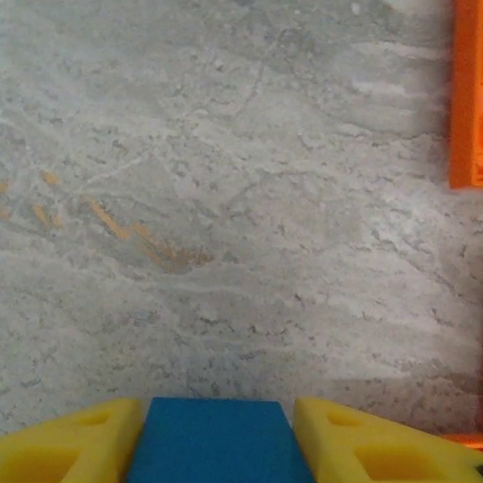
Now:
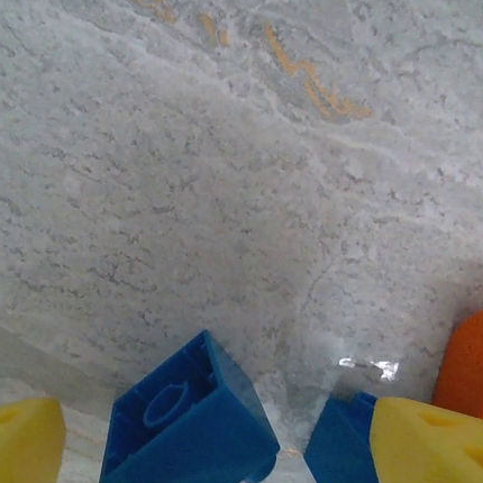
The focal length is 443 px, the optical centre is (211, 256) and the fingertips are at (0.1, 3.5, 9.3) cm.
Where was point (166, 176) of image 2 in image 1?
[28, 353]
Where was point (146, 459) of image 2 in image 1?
out of view
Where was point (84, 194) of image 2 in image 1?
out of view
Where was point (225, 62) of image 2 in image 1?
[61, 241]
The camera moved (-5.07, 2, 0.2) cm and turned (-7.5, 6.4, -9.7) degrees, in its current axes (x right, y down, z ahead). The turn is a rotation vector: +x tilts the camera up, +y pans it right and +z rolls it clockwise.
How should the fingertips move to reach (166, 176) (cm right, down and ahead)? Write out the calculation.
In image 1: (28, 353)
Lens distortion: small
Corrected for the turn = (28, 353) rotated by (7.5, -6.4, 9.7) degrees = (-39, 260)
Parallax in x = -39 − 166 = -205 px
Pixels from centre = -39 − 211 = -250 px
Depth = (focal length × move right − pixels from centre × move ahead) ÷ parallax = (443 × (-5.07) − (-250) × 0.2) ÷ (-205) = (-2246.01 − (-50)) ÷ (-205) = -2196.01 ÷ (-205) = 10.7 cm
Right of the camera = (x − centre x) × depth ÷ focal length = (166 − 211) × 10.7 ÷ 443 = -1.1 cm
Down from the camera = (y − centre y) × depth ÷ focal length = (176 − 256) × 10.7 ÷ 443 = -1.9 cm
From the fingertips = (right, down, depth) − fingertips = (-1.1, -1.9, 10.7) − (0.1, 3.5, 9.3) = (-1.2, -5.4, 1.4) cm
Between the fingers? no
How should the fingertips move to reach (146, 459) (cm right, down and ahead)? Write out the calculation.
In image 1: out of view, so can't triangulate
Depth by eye ≈ 8.5 cm
Right of the camera = (x − centre x) × depth ÷ focal length = (146 − 211) × 8.5 ÷ 443 = -1.2 cm
Down from the camera = (y − centre y) × depth ÷ focal length = (459 − 256) × 8.5 ÷ 443 = 3.9 cm
From the fingertips = (right, down, depth) − fingertips = (-1.2, 3.9, 8.5) − (0.1, 3.5, 9.3) = (-1.3, 0.4, -0.8) cm
Between the fingers? yes
